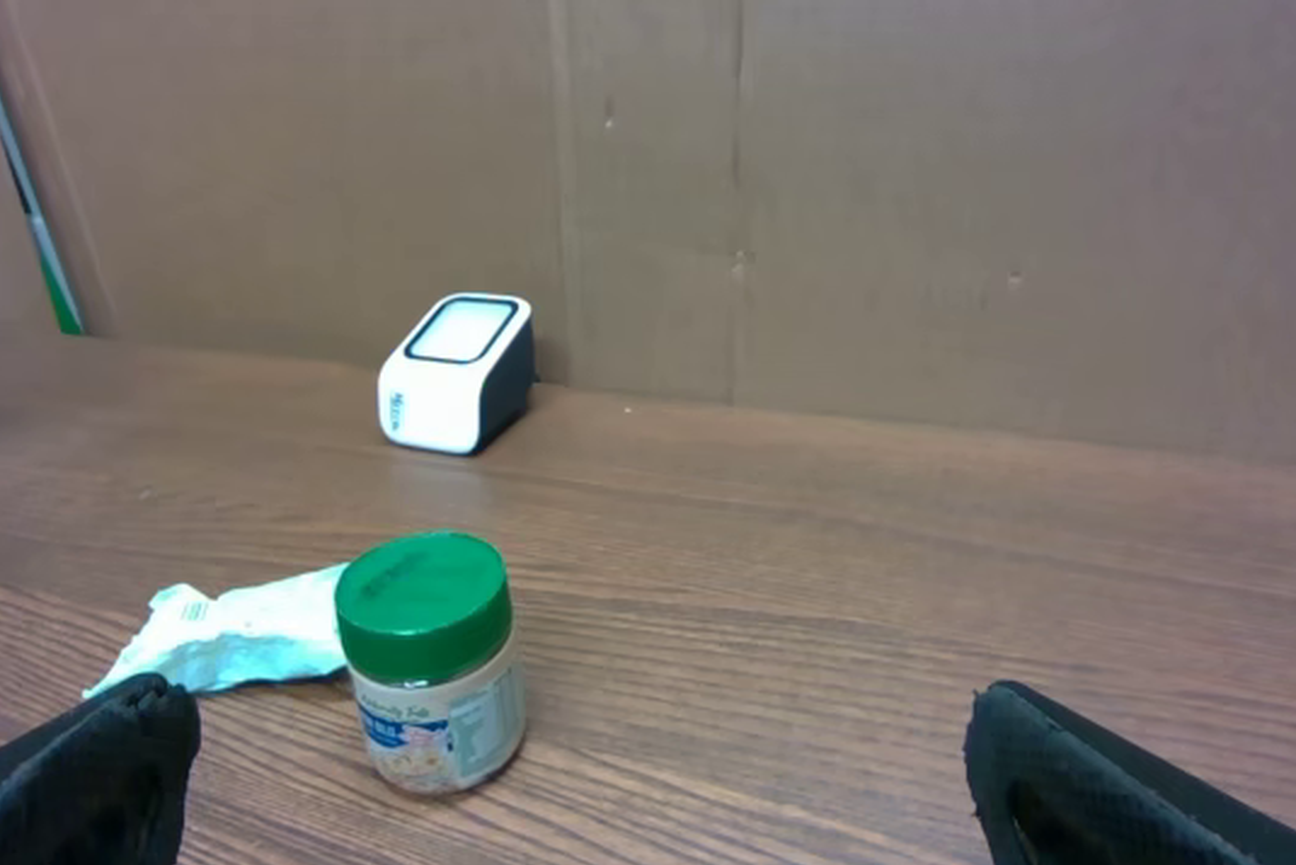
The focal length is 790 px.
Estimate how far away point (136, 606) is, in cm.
43.4
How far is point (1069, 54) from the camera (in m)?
0.474
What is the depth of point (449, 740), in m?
0.295
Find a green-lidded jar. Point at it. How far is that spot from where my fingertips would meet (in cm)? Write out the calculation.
Where the fingertips would meet: pixel (594, 721), depth ≈ 9.5 cm
Green-lidded jar: pixel (422, 597), depth ≈ 29.2 cm
Forward = object depth - fingertip depth = 29.2 - 9.5 = 19.7 cm
Right of the fingertips ≈ -6.4 cm
Down from the fingertips ≈ 2.6 cm
Straight-line distance = sqrt(forward^2 + right^2 + down^2) = sqrt(19.7^2 + (-6.4)^2 + 2.6^2) = 20.9 cm
